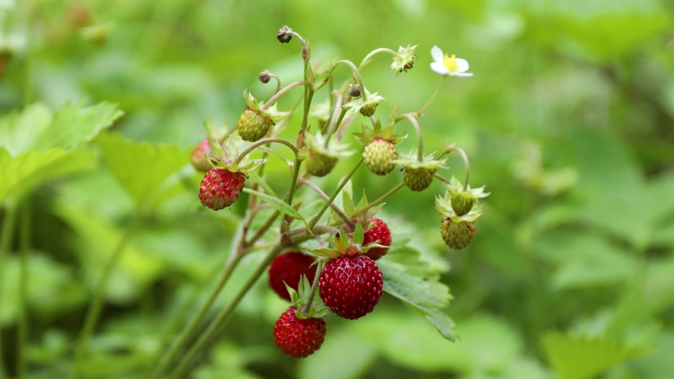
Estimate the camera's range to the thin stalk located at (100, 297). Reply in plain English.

Roughly 27.8 centimeters.

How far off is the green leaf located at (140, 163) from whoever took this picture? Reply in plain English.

The depth is 26.3 centimeters.

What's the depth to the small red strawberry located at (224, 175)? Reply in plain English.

20.1 centimeters, roughly.

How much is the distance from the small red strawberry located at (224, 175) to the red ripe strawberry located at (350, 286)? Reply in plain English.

About 3.5 centimeters.

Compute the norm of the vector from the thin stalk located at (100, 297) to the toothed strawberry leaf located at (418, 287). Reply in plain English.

Close to 10.8 centimeters.

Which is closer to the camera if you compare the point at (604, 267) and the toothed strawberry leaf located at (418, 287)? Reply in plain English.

I'd say the toothed strawberry leaf located at (418, 287).

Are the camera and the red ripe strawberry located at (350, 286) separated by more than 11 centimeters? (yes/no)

yes

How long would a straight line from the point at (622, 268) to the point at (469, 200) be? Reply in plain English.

Best guess: 18.4 centimeters.

